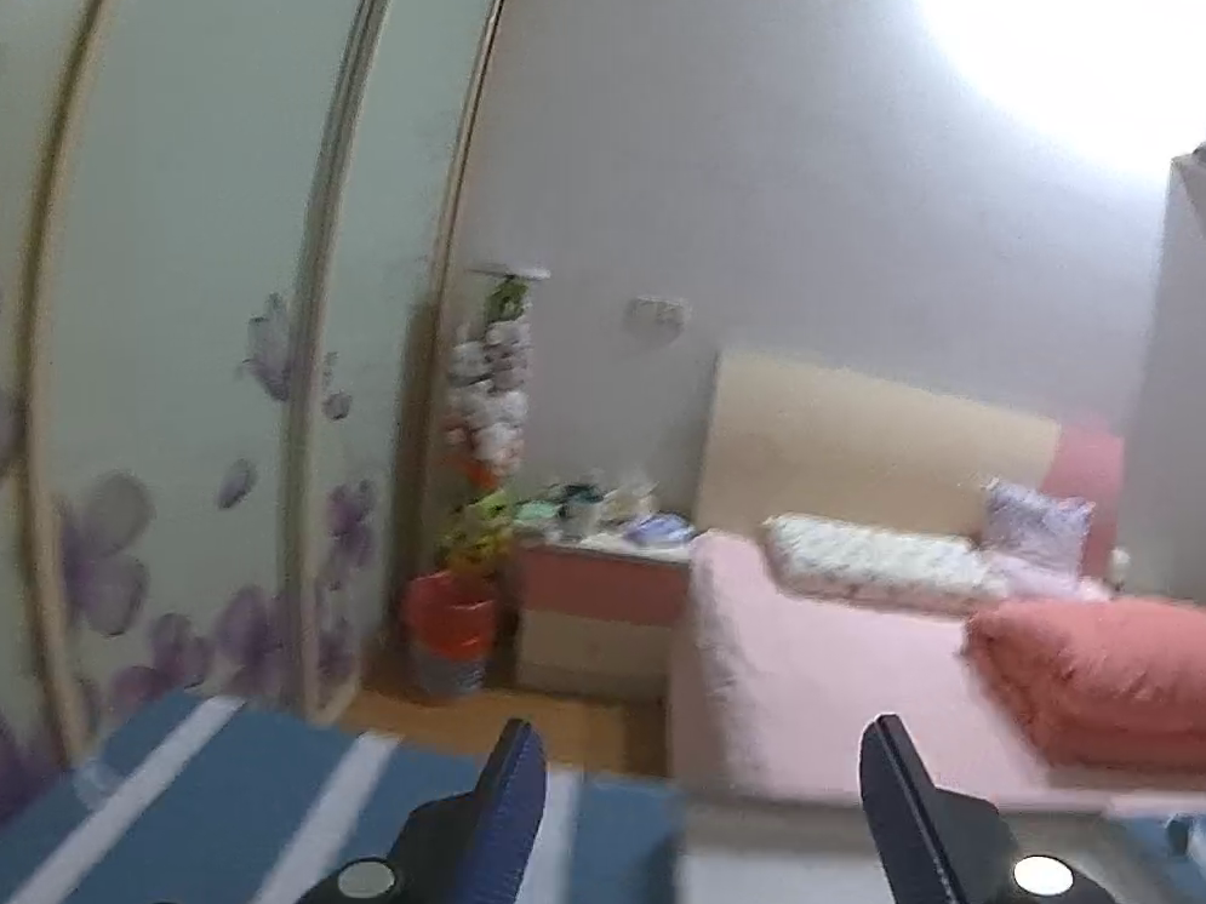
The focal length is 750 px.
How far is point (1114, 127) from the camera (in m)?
2.070
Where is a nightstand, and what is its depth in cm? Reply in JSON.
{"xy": [603, 602], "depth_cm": 201.9}
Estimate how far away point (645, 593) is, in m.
2.015
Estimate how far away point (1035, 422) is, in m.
2.271
